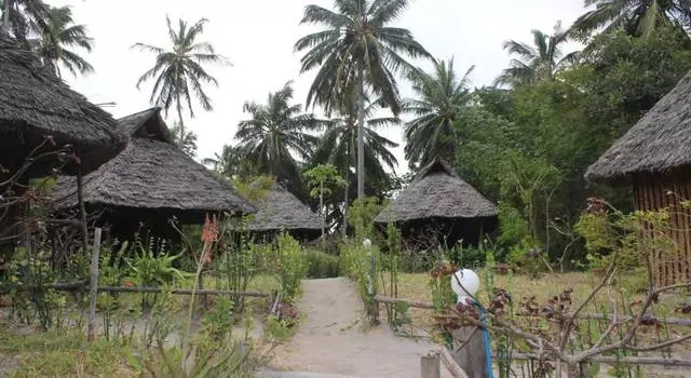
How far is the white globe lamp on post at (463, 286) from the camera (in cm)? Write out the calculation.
Edges: (465, 268), (465, 305)
Real size ≈ 21.0 cm
Size in pixels = 305 - 268 = 37 px
Focal length ≈ 570 px
Depth = focal length * real size / size in pixels = 570 * 21.0 / 37 = 323.5 cm
